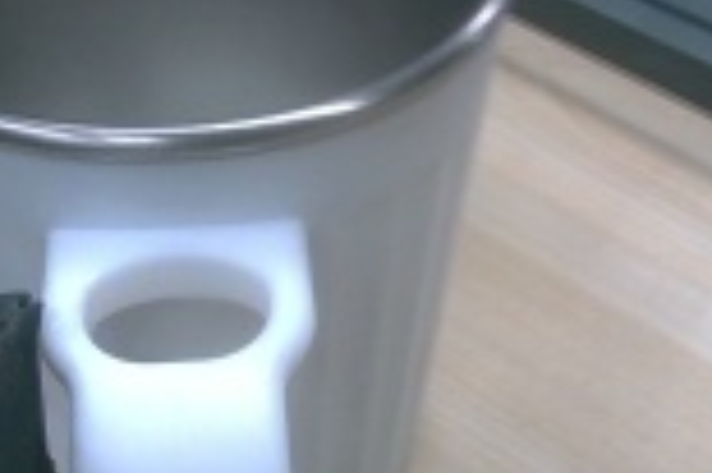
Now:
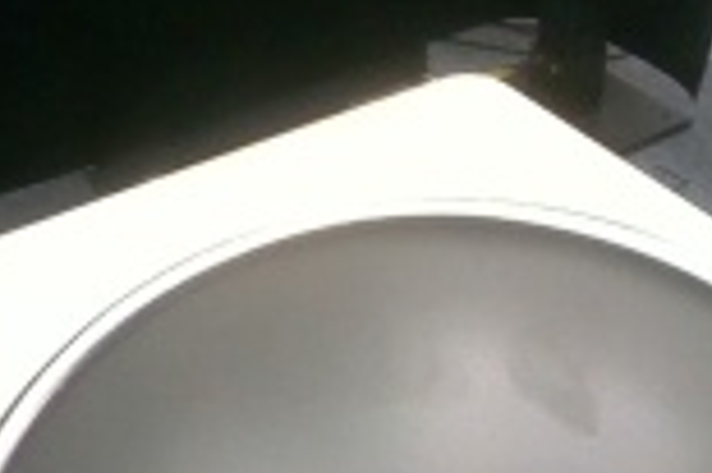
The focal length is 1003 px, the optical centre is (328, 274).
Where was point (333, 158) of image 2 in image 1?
out of view
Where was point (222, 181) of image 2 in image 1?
out of view
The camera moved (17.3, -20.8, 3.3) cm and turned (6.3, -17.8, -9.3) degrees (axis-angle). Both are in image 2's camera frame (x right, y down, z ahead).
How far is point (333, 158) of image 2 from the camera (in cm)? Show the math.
In image 1: out of view, so can't triangulate
Estimated depth ≈ 52.4 cm
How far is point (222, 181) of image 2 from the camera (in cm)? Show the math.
In image 1: out of view, so can't triangulate
Estimated depth ≈ 51.2 cm
